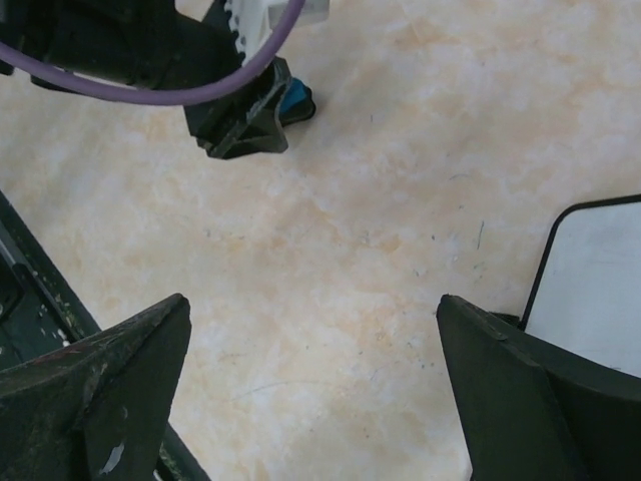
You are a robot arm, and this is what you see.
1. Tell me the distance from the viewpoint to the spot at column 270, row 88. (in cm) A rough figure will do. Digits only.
30
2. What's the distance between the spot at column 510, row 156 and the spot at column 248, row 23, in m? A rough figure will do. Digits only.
0.24
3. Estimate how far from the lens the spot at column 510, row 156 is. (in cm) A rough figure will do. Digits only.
37
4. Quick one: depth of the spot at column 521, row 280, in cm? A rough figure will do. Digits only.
34
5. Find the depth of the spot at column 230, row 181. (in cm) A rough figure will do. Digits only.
46
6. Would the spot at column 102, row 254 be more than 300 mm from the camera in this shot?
yes
